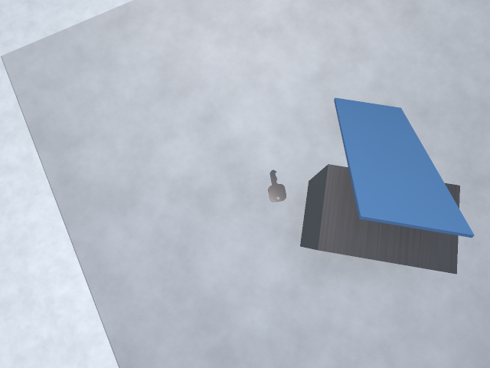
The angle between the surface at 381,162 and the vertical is 52°.
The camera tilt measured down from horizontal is 80°.
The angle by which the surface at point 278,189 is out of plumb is 90°.
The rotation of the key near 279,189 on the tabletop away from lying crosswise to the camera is 80°.
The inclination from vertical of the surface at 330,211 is 90°.
